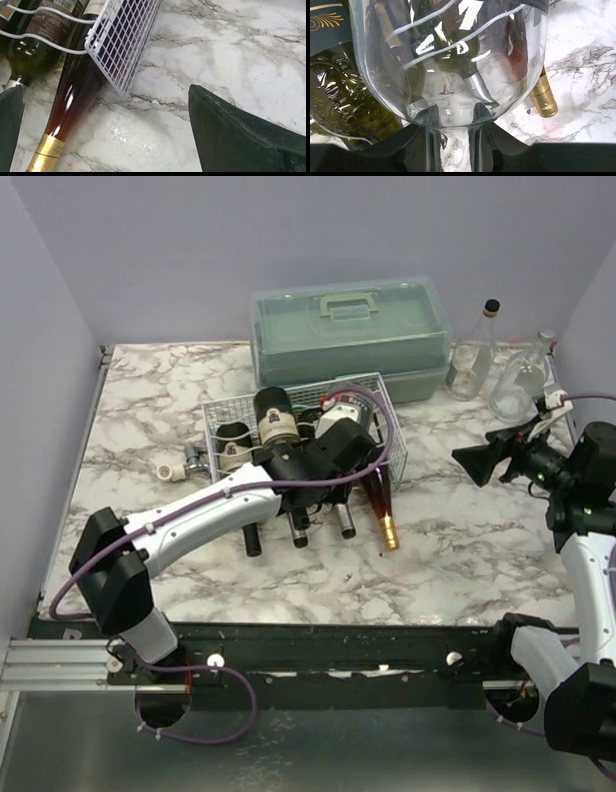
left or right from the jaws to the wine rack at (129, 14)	Right.
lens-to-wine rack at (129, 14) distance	34.7 centimeters.
